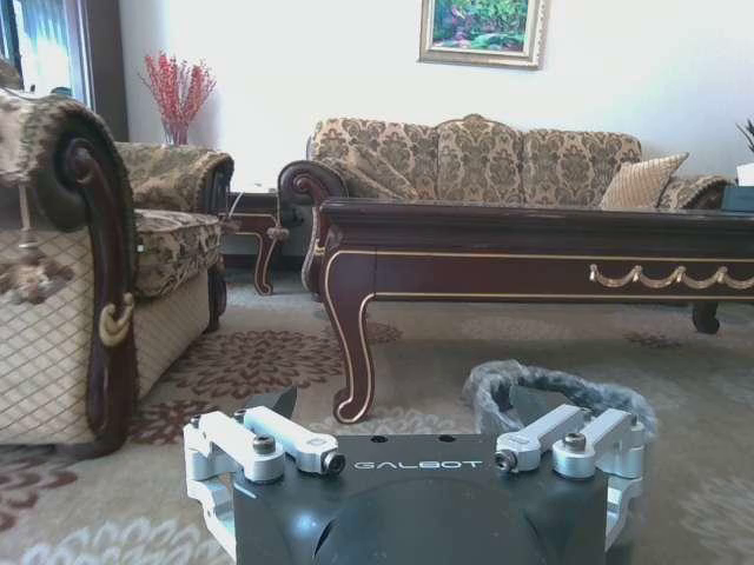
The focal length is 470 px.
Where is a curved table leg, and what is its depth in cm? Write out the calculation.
Pixel: (349, 291)
Edges: (346, 252), (351, 422)
Apparent size = √((351 - 346)² + (422 - 252)²) = 170 px
Real size ≈ 40.6 cm
Distance = focal length × real size / apparent size = 470 × 40.6 / 170 = 112.2 cm
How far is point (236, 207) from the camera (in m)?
2.219
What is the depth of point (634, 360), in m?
1.581
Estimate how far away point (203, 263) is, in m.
1.322
